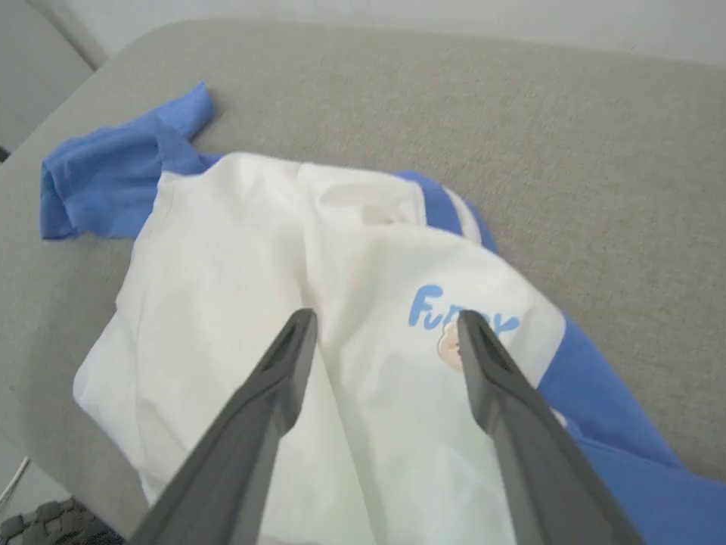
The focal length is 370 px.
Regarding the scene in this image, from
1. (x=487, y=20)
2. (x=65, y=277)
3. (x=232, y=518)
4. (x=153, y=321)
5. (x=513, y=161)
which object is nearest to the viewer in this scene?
(x=232, y=518)

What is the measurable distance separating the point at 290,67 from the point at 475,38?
18.8 cm

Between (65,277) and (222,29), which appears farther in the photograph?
(222,29)

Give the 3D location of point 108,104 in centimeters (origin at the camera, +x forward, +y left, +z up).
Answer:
(42.3, 28.3, 18.7)

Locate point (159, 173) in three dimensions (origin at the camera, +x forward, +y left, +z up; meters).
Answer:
(0.313, 0.166, 0.080)

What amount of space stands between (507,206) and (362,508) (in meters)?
0.187

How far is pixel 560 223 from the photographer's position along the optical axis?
0.725 feet

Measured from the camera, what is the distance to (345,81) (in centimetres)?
34.3

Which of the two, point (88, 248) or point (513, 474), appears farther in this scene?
point (88, 248)

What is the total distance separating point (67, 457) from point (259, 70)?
0.365 metres

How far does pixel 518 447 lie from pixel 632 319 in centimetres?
16.5

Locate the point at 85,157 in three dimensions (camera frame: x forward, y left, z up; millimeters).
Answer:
(310, 225, 94)

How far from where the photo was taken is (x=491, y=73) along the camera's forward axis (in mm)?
317

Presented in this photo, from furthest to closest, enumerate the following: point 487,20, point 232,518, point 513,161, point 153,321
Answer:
1. point 487,20
2. point 513,161
3. point 153,321
4. point 232,518

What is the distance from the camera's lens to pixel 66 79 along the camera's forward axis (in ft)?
3.066

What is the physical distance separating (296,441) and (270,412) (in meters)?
0.111

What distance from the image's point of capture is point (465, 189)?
0.247m

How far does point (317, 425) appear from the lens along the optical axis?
7.10 inches

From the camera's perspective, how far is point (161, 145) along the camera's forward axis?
283 millimetres

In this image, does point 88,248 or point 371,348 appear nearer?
point 371,348

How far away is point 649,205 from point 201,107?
0.361 m

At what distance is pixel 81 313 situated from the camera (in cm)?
28.1

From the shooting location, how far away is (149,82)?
42.6 cm
